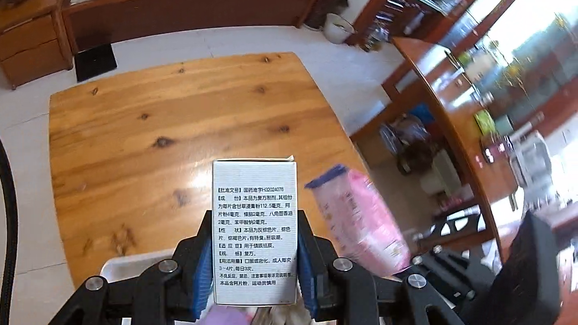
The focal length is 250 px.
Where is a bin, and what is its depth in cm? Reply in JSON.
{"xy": [122, 269], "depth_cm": 28.1}
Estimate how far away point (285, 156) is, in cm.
48.7
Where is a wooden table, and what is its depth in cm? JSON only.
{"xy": [171, 143], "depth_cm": 42.8}
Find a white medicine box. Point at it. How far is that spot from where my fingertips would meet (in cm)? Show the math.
Where the fingertips would meet: pixel (253, 219), depth: about 13.1 cm
White medicine box: pixel (254, 228), depth: about 9.1 cm
Ahead = object depth - fingertip depth = 9.1 - 13.1 = -4.0 cm
Right of the fingertips: about 0.1 cm
Down from the fingertips: about -0.7 cm
Total distance = sqrt(ahead^2 + right^2 + down^2) = sqrt((-4.0)^2 + 0.1^2 + (-0.7)^2) = 4.1 cm
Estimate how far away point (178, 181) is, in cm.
40.3
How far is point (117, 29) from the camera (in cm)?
113.7
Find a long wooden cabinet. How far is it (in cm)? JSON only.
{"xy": [187, 8], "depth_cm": 124.1}
